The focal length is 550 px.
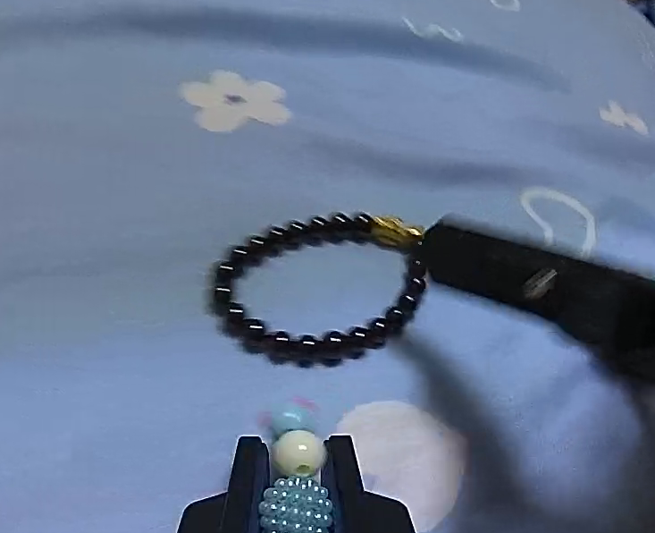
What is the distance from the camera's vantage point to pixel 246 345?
0.151m

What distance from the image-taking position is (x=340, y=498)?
0.092 meters

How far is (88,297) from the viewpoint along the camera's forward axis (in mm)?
145

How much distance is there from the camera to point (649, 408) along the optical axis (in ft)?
0.566

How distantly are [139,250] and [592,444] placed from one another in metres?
0.156

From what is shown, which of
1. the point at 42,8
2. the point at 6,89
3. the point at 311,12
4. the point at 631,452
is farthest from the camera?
the point at 311,12

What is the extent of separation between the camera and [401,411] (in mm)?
149

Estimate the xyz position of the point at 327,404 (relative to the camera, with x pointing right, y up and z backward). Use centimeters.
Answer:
(0.0, -3.7, -14.6)

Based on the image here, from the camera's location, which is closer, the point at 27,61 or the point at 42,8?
the point at 27,61

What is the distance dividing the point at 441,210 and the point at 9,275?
15.3 cm

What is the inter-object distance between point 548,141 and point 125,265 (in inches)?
8.38

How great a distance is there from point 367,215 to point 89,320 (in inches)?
3.96

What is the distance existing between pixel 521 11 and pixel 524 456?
1.134 feet

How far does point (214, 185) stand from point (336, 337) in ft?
0.225

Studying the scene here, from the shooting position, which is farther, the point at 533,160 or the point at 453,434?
the point at 533,160

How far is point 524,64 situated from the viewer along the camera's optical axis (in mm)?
310

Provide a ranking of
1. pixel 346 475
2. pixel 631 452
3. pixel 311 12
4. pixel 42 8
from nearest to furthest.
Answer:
pixel 346 475
pixel 631 452
pixel 42 8
pixel 311 12

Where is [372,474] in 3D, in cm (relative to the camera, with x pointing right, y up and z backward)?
(1.2, -5.2, -13.2)

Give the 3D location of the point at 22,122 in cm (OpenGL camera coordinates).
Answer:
(-11.1, 5.5, -17.5)

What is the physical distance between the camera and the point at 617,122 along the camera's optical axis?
303 millimetres

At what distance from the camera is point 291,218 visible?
184 millimetres

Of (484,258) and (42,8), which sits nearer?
(484,258)

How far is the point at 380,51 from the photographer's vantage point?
267mm
